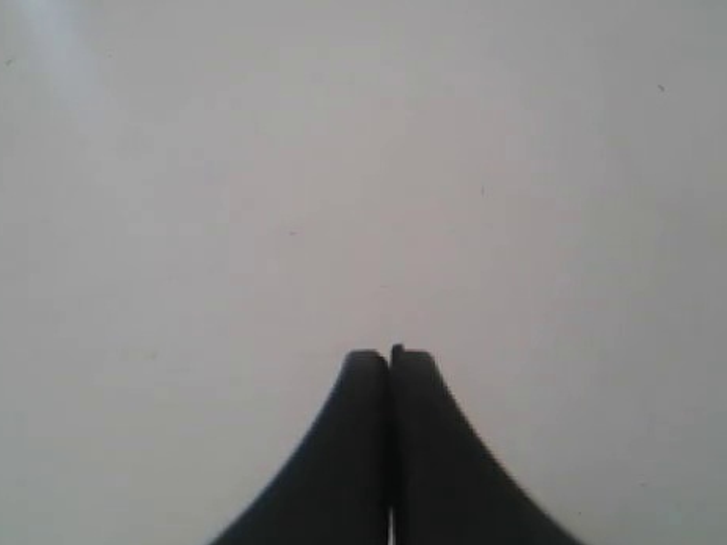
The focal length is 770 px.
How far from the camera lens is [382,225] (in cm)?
32.8

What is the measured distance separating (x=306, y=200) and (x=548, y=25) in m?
0.192

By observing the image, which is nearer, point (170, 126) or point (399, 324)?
point (399, 324)

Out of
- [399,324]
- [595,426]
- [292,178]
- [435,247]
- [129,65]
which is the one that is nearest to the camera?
[595,426]

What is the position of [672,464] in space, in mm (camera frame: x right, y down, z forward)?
(97, 59, 248)

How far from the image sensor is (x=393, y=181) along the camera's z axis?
0.347m

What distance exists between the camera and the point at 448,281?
304mm

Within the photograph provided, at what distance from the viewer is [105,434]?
0.871ft

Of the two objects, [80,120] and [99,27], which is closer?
[80,120]

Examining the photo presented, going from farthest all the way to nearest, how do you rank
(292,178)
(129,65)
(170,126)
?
(129,65), (170,126), (292,178)

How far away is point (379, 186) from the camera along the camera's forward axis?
345 millimetres

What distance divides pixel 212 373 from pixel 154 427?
0.027 meters

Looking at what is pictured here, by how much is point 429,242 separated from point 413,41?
0.160m

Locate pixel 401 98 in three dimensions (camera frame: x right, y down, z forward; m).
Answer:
(0.019, -0.090, 0.391)

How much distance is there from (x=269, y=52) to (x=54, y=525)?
272mm

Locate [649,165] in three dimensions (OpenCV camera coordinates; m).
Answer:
(0.129, -0.048, 0.345)

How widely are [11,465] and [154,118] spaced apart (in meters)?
0.190

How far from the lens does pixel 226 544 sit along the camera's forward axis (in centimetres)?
7.2

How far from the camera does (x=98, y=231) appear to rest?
334mm

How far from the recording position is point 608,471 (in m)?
0.247

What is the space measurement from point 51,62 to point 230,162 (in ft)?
0.485

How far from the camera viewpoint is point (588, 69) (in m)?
0.399

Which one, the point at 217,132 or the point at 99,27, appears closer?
the point at 217,132
